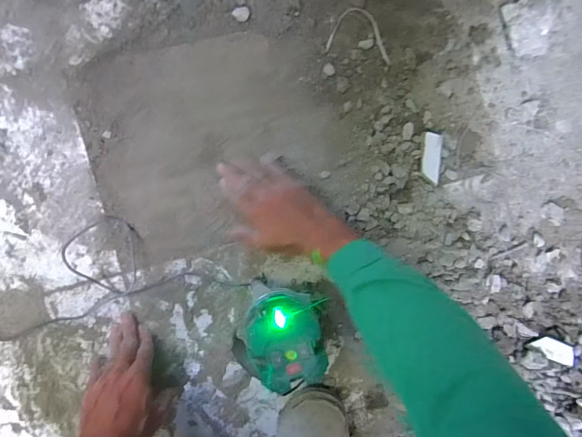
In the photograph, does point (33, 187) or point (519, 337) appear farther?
point (519, 337)

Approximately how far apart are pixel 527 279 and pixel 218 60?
60.0 cm

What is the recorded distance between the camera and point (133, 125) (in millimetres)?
567

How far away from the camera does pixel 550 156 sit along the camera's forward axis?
2.128ft

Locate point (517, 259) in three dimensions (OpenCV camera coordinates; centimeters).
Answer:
(36.7, 6.9, 62.6)

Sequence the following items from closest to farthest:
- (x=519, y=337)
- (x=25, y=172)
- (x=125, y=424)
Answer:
(x=125, y=424) < (x=25, y=172) < (x=519, y=337)

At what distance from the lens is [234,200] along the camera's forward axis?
0.566m

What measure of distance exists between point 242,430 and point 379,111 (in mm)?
533

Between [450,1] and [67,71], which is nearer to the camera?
[67,71]

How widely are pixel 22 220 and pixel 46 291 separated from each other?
4.14 inches

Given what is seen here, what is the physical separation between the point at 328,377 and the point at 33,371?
0.429 meters

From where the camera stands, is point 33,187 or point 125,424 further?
point 33,187

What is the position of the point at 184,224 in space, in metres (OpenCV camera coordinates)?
(-0.158, 0.010, 0.565)

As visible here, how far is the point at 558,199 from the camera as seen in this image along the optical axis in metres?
0.650

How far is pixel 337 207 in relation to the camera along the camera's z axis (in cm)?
57.6

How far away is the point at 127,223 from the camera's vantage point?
0.554 m

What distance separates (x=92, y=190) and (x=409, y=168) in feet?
1.563

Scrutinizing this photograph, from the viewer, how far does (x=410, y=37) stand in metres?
0.631

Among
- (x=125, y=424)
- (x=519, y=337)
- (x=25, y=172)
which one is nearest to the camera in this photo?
(x=125, y=424)

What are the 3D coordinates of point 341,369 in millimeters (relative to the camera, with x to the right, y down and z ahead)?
(78, 234, 581)

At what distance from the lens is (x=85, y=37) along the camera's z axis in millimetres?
562

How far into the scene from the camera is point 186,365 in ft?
1.818

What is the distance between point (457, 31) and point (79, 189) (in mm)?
636
